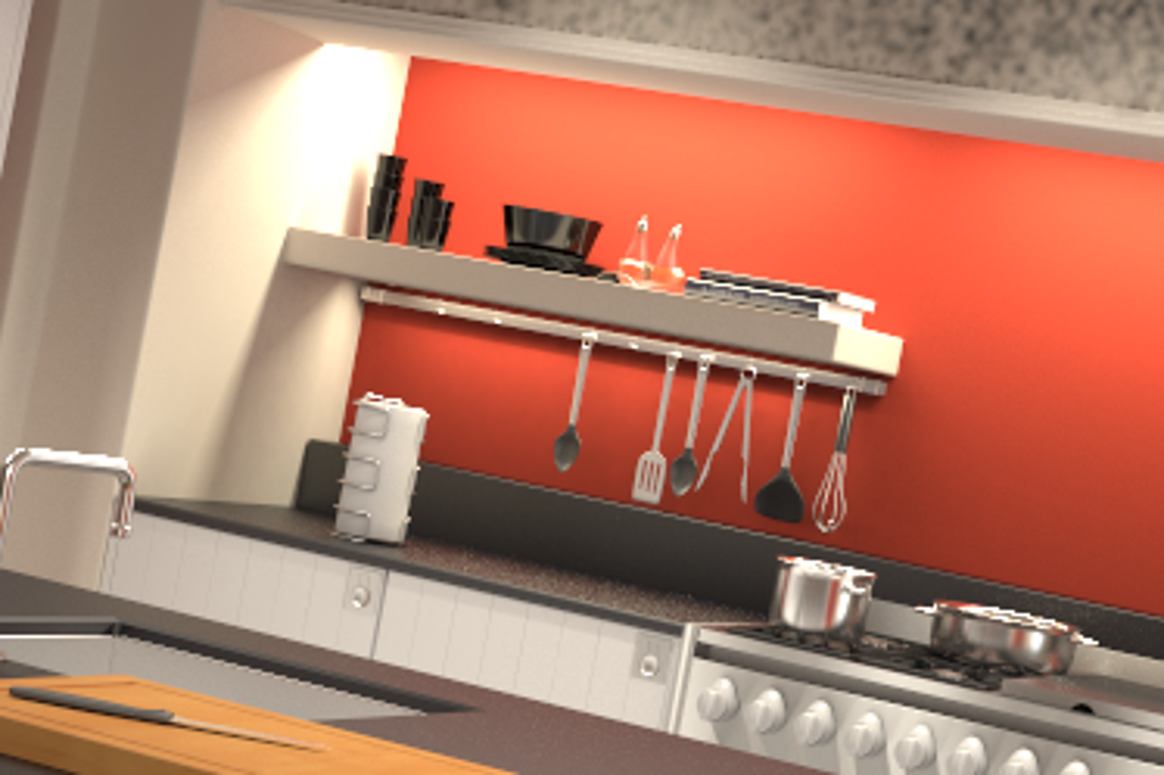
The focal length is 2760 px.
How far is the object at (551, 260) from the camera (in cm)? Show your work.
Endpoints: (483, 248), (603, 270)
Actual size ≈ 27.5 cm
Size in the image = √((603 − 483)² + (270 − 248)²) = 122 px
Distance from the camera = focal length × actual size ÷ size in the image = 2760 × 27.5 ÷ 122 = 622.1 cm
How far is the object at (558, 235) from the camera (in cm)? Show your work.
Endpoints: (503, 224), (595, 241)
Actual size ≈ 21.0 cm
Size in the image = √((595 − 503)² + (241 − 224)²) = 94 px
Distance from the camera = focal length × actual size ÷ size in the image = 2760 × 21.0 ÷ 94 = 616.6 cm
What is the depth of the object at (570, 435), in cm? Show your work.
Endpoints: (675, 347), (646, 505)
Actual size ≈ 36.2 cm
Size in the image = √((675 − 646)² + (505 − 347)²) = 161 px
Distance from the camera = focal length × actual size ÷ size in the image = 2760 × 36.2 ÷ 161 = 620.6 cm
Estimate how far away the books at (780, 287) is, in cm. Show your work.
Endpoints: (689, 278), (874, 308)
Actual size ≈ 40.3 cm
Size in the image = √((874 − 689)² + (308 − 278)²) = 187 px
Distance from the camera = focal length × actual size ÷ size in the image = 2760 × 40.3 ÷ 187 = 594.8 cm
